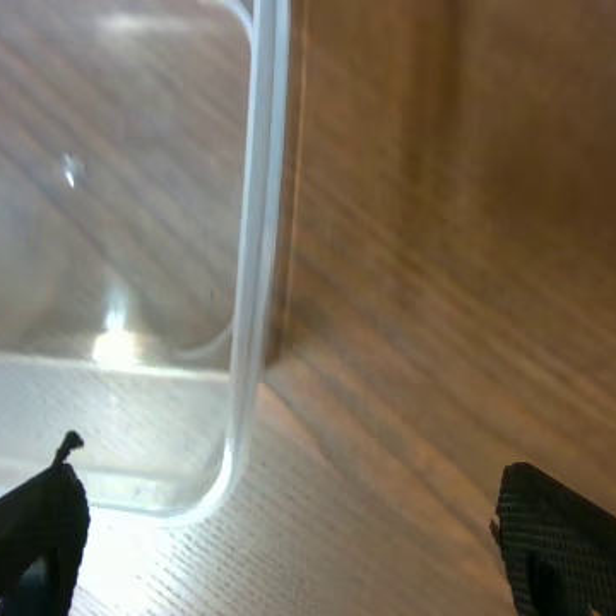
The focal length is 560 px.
To line the hand up with the container @ (12,153), how far left or right, and how far up or down?
1. right: 11.6cm, up: 3.3cm 2. right: 11.6cm, down: 3.3cm 3. left: 11.6cm, down: 3.3cm 4. left: 11.6cm, up: 3.3cm
4. left: 11.6cm, up: 3.3cm
Along the approach direction, how far is the container @ (12,153) past the fingertips?
1. 16.5cm 2. 8.3cm
1. 16.5cm
